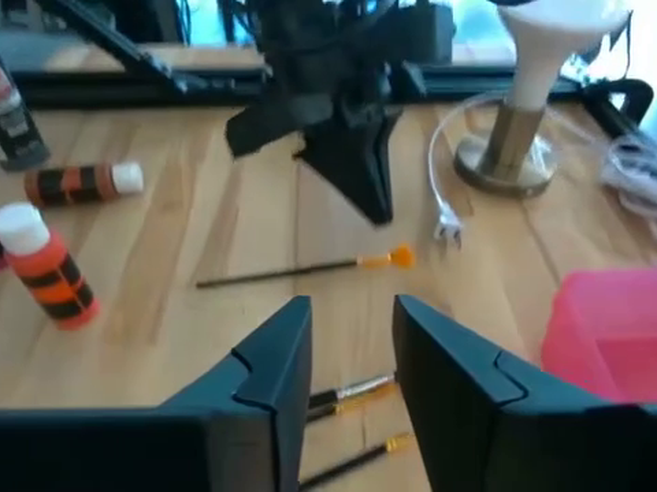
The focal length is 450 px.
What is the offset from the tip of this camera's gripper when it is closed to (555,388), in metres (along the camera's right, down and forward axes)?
(0.024, 0.003, -0.045)

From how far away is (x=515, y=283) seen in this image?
359 mm

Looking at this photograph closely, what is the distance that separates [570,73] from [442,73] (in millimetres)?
160

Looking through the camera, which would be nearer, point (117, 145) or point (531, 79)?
point (531, 79)

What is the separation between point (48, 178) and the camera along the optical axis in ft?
1.31

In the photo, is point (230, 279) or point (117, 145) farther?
point (117, 145)

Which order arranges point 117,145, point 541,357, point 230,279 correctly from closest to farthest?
point 541,357 → point 230,279 → point 117,145

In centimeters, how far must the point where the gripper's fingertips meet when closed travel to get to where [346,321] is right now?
22.7

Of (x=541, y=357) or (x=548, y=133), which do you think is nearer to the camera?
(x=541, y=357)

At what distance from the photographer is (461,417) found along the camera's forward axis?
73 mm

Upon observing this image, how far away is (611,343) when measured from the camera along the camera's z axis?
0.32m

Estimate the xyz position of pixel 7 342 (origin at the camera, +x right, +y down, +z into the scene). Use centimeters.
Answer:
(-23.4, 7.0, 31.7)

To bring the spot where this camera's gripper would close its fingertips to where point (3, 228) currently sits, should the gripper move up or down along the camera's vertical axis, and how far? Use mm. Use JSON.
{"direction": "up", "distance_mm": 28}

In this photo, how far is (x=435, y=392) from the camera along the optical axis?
8.4 centimetres

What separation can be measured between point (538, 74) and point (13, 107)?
18.77 inches

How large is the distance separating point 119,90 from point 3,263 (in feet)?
0.90

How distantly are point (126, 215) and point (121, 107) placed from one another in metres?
0.20

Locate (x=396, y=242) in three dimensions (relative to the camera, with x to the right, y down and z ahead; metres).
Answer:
(0.059, -0.003, 0.390)

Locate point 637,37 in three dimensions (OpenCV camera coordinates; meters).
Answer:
(1.947, -1.317, 2.807)

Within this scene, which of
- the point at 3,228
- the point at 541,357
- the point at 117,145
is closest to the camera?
the point at 3,228

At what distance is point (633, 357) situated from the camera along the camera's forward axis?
1.027ft

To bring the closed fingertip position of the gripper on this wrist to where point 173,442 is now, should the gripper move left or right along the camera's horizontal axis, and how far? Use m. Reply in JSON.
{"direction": "left", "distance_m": 0.020}

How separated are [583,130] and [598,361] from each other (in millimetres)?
366

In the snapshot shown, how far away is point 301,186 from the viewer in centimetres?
44.2

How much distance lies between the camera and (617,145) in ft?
1.51

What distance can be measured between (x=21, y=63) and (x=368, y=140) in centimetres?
58.5

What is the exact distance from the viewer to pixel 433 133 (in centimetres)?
50.8
